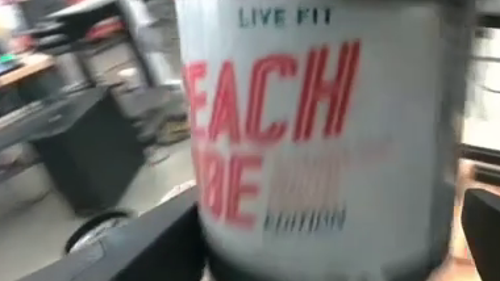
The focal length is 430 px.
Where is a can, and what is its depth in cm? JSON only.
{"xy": [326, 62], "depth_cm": 6.5}
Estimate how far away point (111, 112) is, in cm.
253.8
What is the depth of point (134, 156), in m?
2.704
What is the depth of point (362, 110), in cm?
6.8
